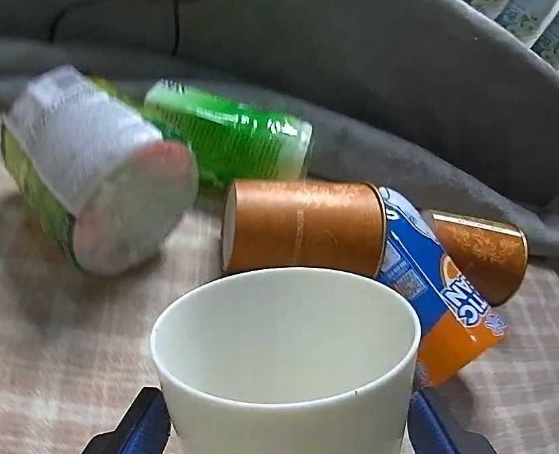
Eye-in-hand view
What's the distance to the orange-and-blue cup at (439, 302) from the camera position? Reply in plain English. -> 21.6 cm.
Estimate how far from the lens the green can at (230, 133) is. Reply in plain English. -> Estimated at 26.4 cm.
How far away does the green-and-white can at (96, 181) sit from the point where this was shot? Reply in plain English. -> Roughly 16.1 cm.
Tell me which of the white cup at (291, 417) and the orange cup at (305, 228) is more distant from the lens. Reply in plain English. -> I think the orange cup.
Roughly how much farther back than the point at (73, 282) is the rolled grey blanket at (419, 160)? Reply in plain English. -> Roughly 16.9 cm farther from the camera.
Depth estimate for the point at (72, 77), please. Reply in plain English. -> Close to 19.9 cm.
